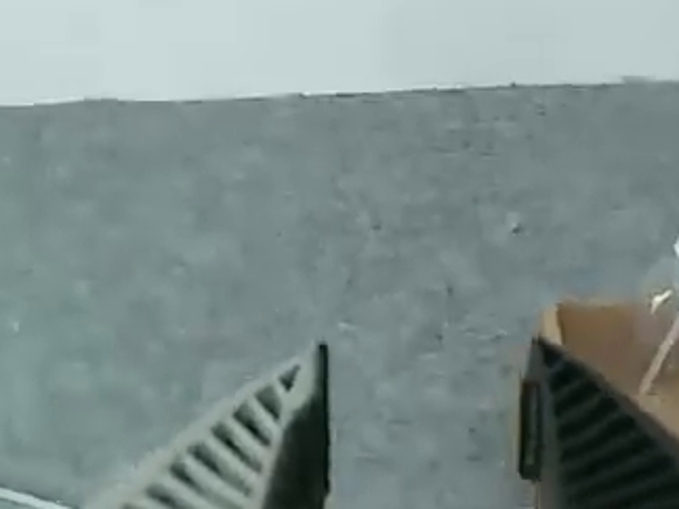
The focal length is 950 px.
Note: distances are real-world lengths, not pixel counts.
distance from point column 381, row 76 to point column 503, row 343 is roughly 0.20 m
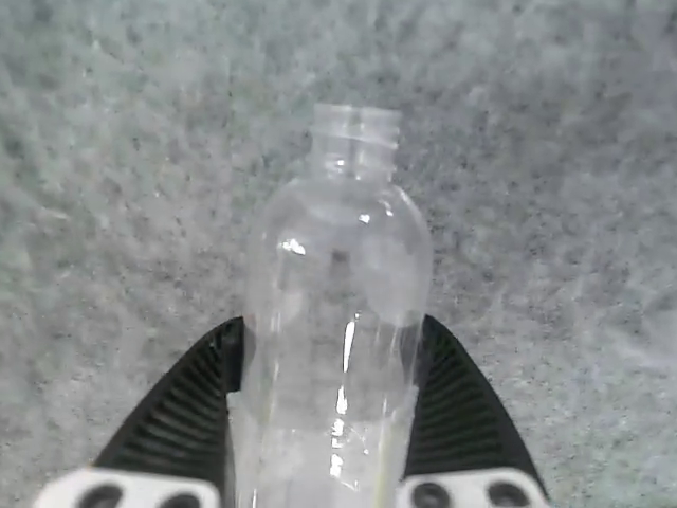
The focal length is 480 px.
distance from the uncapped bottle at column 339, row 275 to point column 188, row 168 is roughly 0.05 m
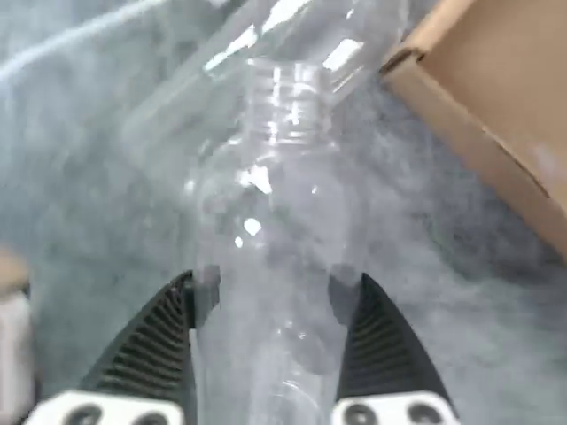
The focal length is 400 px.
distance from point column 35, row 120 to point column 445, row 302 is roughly 0.19 m
